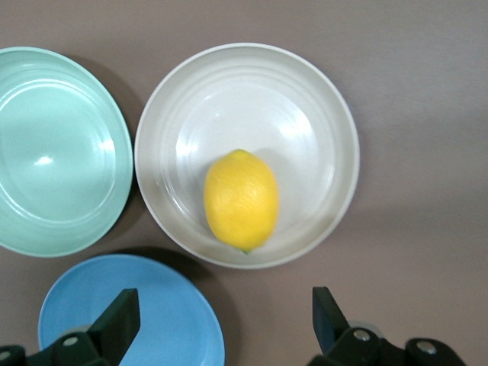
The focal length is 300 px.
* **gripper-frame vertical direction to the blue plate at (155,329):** down
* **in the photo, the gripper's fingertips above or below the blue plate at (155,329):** above
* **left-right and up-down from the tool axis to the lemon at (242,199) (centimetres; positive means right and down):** 0.9, -4.2
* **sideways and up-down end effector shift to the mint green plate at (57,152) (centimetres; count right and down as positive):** -17.6, -7.6
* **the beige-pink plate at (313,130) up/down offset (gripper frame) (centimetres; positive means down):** -9.6
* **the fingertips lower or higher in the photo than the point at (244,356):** higher
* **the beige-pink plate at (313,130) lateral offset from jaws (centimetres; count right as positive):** 7.1
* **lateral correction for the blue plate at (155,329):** left
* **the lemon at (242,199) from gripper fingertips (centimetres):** 7.2
